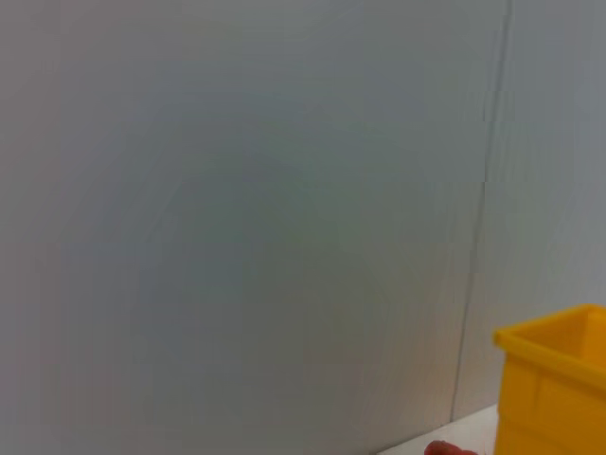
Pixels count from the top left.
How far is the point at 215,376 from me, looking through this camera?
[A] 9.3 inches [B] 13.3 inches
[B]
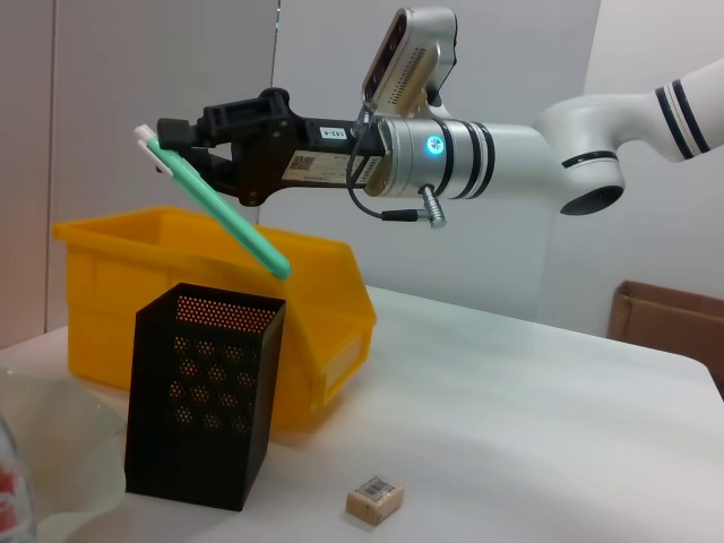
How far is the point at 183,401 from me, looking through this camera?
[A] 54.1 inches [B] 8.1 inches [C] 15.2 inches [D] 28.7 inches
[C]
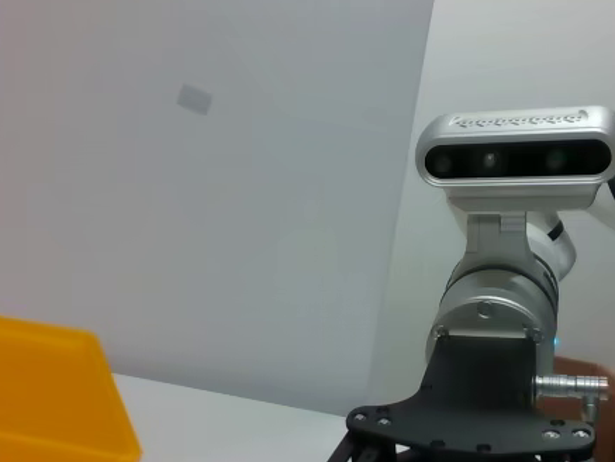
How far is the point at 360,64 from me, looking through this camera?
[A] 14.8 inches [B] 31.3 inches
[B]
